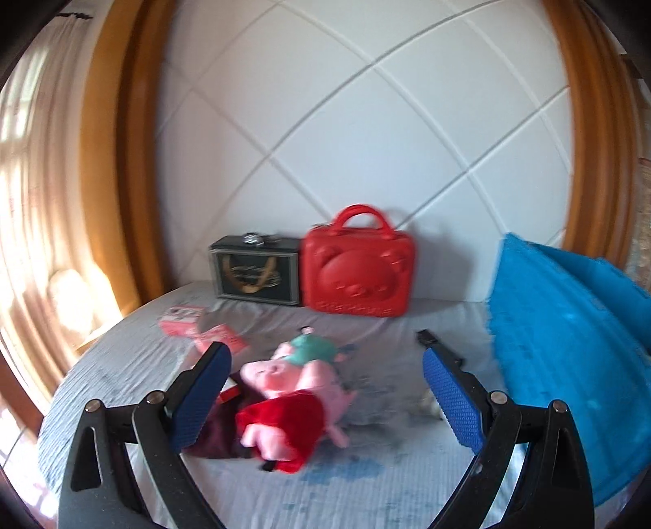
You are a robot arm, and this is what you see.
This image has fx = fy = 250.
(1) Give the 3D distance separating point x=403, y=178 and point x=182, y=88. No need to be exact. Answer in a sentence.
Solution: A string stretched from point x=403, y=178 to point x=182, y=88 would measure 0.82 metres.
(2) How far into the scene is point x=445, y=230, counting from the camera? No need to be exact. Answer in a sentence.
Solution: Looking through the camera, point x=445, y=230 is about 0.70 metres away.
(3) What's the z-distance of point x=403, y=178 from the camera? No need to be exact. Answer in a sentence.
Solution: Relative to the camera, point x=403, y=178 sits at a depth of 0.66 metres.
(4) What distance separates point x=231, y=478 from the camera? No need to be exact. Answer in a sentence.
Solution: The camera is separated from point x=231, y=478 by 0.27 metres.
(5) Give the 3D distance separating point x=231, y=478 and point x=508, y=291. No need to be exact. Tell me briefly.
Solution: Straight-line distance, point x=231, y=478 to point x=508, y=291: 0.62 metres.
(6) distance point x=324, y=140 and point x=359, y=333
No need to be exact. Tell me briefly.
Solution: Straight-line distance, point x=324, y=140 to point x=359, y=333: 0.54 metres.
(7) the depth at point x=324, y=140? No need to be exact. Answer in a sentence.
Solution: Point x=324, y=140 sits 0.64 metres from the camera.
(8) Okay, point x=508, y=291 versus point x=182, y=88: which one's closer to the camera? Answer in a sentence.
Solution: Between point x=182, y=88 and point x=508, y=291, the nearer to the camera turns out to be point x=508, y=291.
